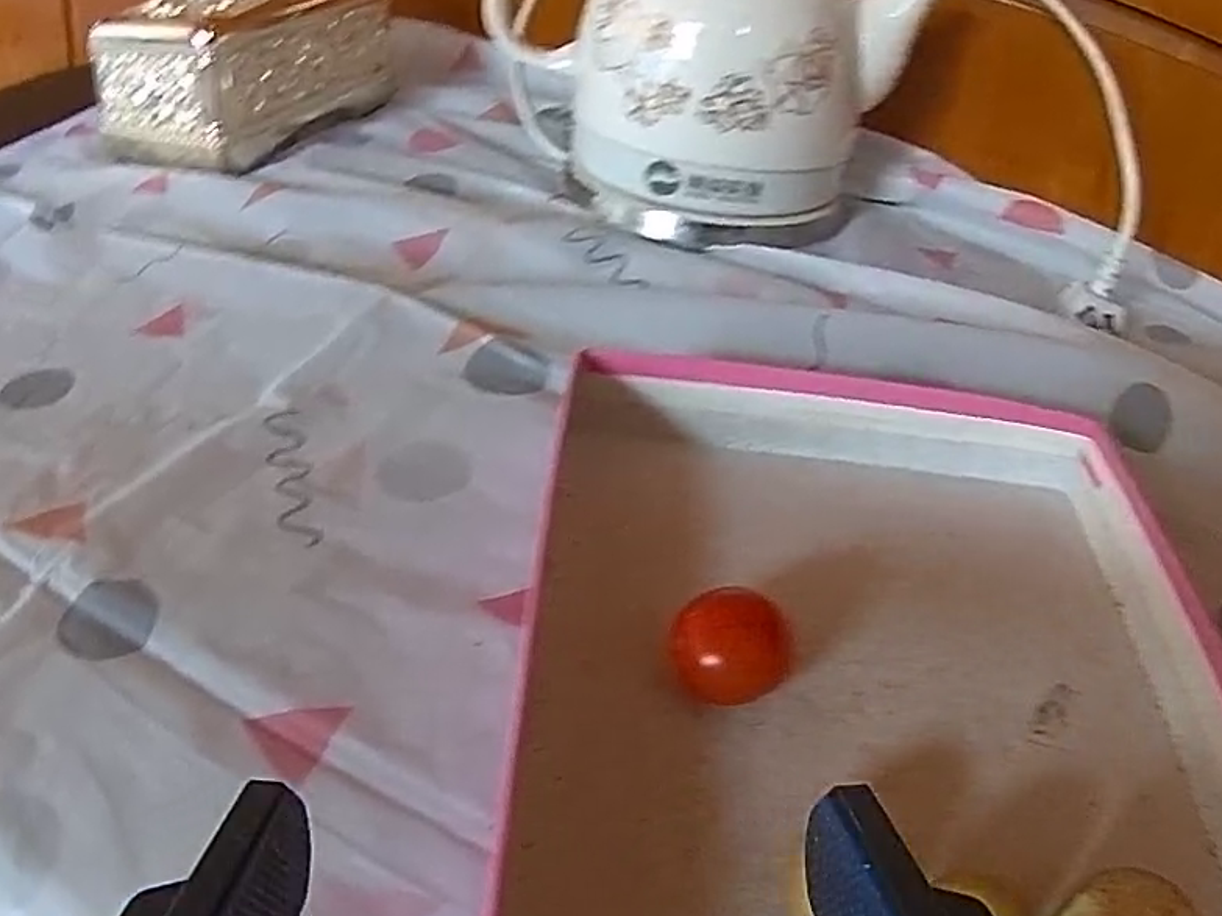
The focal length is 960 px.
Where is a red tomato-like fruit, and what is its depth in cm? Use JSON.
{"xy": [728, 645], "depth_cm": 22.0}
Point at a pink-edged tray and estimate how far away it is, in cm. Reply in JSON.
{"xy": [1214, 692], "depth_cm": 21.3}
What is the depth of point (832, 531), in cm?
28.5
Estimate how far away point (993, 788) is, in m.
0.216
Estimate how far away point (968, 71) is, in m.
0.469
